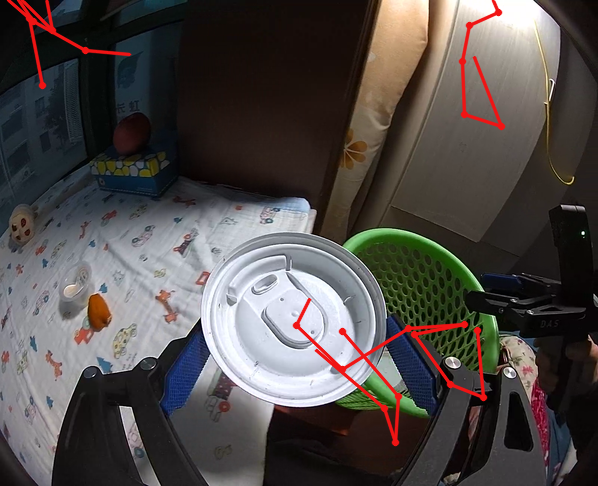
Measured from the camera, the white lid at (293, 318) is 112 millimeters away.
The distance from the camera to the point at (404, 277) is 372 millimeters.
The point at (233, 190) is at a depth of 417 millimeters.
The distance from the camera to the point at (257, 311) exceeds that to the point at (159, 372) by 48 millimeters.
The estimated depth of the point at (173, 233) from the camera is 329 millimeters.
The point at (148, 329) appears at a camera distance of 220 millimeters.
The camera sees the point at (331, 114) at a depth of 299 millimeters.
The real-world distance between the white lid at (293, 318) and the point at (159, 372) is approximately 69 millimeters.
